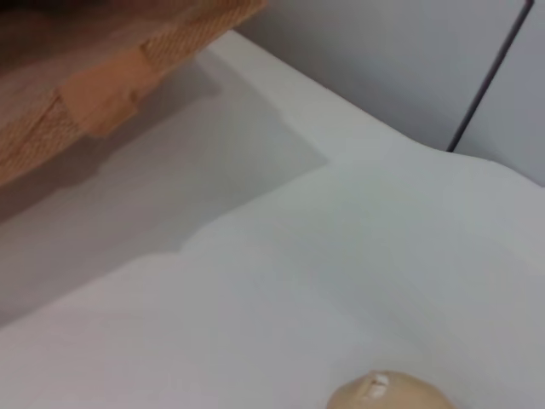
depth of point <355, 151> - 31.6 centimetres.
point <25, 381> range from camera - 20.6 centimetres.
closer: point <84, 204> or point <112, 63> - Point <112, 63>.
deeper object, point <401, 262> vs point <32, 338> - Point <401, 262>.
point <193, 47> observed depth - 24.8 centimetres.
